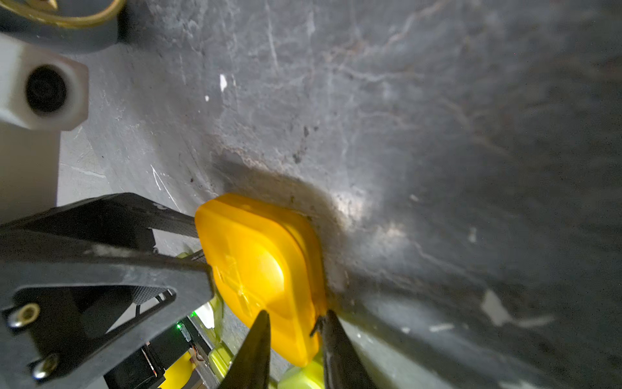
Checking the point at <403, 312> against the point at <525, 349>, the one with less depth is the point at <525, 349>.
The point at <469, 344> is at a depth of 65 mm.
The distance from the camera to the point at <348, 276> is 89 mm.
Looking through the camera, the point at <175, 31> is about 103 mm away.
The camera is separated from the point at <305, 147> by 78 mm.
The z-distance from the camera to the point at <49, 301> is 83 mm.
